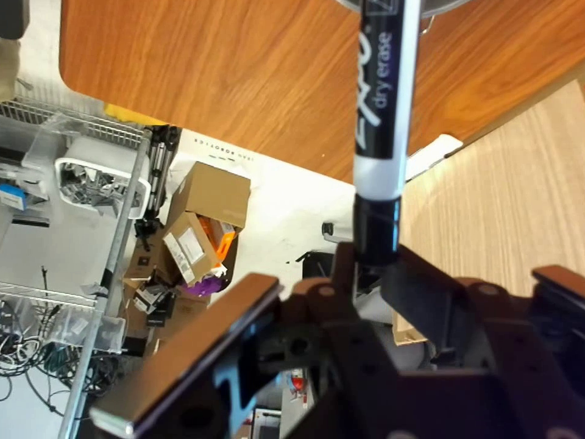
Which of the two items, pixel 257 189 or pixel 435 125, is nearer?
pixel 435 125

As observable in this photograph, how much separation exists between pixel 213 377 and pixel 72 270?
6.157ft

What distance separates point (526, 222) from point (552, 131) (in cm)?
7.3

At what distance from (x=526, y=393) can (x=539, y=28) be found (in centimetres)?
29.8

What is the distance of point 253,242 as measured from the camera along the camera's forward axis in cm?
246.0

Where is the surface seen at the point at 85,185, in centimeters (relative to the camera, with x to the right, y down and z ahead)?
(-70.8, -11.6, 154.1)

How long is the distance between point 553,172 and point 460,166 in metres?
0.096

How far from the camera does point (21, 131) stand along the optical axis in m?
1.419

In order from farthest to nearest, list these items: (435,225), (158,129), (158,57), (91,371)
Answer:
(158,129) → (91,371) → (435,225) → (158,57)

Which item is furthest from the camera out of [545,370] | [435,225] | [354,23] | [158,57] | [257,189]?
[257,189]

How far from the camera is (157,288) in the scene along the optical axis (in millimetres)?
2374

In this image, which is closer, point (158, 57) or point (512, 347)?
point (512, 347)

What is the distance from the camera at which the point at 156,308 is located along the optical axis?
241.2 centimetres

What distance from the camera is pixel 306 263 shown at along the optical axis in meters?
2.576

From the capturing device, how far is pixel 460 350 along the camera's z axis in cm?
11.1

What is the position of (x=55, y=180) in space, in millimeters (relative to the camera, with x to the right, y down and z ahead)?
(-773, -128, 1468)

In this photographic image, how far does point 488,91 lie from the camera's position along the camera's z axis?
1.167ft

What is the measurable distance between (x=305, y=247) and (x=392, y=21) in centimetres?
236.4

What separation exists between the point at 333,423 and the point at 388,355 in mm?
19

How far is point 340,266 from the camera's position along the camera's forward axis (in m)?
0.151

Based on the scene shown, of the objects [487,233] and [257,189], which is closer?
[487,233]

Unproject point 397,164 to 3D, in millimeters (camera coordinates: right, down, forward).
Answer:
(33, -17, 139)

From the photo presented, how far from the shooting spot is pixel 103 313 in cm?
128.2
